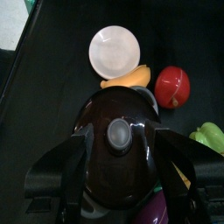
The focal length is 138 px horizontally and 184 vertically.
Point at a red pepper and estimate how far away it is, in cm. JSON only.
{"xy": [172, 86], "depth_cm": 21.1}
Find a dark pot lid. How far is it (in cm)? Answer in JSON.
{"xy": [118, 147], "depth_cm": 12.7}
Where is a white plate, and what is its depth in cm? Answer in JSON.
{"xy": [116, 51], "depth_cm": 28.1}
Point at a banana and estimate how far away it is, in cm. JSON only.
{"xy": [127, 80], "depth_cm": 23.4}
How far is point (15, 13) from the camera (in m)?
1.299
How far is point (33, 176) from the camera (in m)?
0.071
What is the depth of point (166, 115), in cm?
23.8
